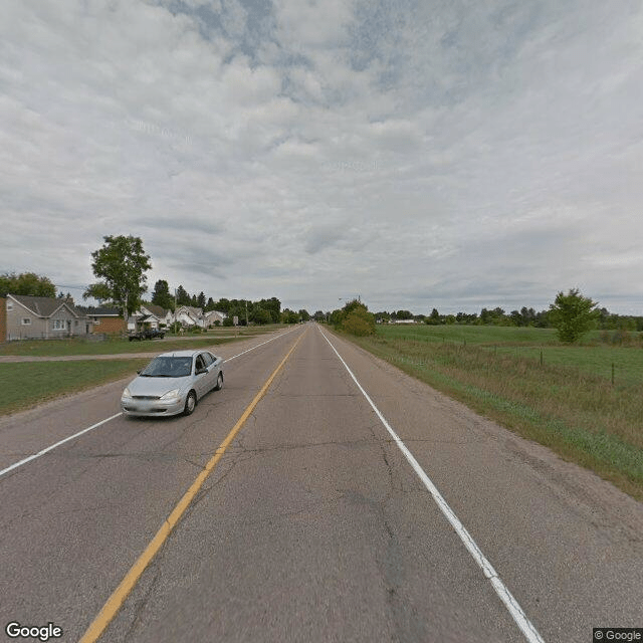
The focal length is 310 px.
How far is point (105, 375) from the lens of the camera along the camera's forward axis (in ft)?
44.7

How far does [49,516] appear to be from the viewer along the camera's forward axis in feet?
12.3

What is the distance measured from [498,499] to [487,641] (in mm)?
2166

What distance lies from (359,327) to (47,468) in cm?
4364

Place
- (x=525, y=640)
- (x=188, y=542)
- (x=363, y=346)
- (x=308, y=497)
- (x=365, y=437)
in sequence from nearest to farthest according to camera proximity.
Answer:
(x=525, y=640)
(x=188, y=542)
(x=308, y=497)
(x=365, y=437)
(x=363, y=346)

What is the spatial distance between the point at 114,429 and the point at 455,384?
11209 mm

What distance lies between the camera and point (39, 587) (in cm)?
273

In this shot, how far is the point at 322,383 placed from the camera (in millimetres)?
12070

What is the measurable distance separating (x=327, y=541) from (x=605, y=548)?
290cm

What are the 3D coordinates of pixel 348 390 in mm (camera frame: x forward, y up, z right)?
(10922, -2409, 932)

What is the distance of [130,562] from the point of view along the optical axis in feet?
9.93

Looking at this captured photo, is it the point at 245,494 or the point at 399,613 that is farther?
the point at 245,494

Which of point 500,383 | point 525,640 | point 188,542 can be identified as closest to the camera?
point 525,640

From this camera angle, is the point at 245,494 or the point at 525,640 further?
the point at 245,494

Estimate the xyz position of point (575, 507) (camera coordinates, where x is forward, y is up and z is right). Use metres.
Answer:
(3.97, -2.37, 3.23)

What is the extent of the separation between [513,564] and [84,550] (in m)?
4.29

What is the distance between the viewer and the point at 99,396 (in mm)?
10008

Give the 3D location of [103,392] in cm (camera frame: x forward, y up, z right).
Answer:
(1059, -241, -739)

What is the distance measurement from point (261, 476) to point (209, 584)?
1986 millimetres

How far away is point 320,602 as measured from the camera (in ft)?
8.52

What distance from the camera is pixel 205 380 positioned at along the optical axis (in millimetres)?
9258

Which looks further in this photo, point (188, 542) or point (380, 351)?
point (380, 351)

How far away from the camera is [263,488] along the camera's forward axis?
440cm
